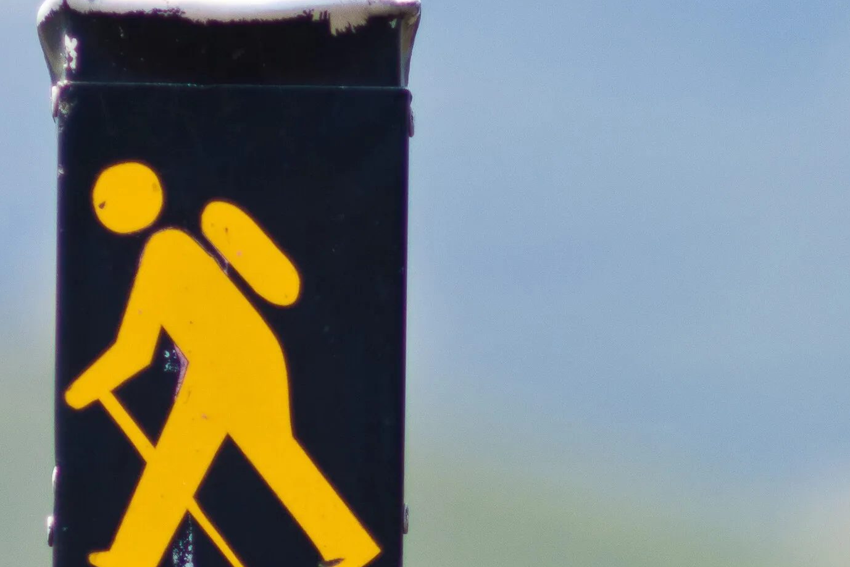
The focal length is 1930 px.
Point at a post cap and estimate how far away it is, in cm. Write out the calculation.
Location: (232, 34)
Edges: (38, 34), (414, 34)
Size in the image = 414 − 38 = 376 px
Real size ≈ 10.5 cm
Distance from the camera = focal length × real size / size in the image = 1930 × 10.5 / 376 = 53.9 cm
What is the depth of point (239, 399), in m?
0.536
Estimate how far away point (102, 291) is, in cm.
53.6
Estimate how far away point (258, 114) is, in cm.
53.8
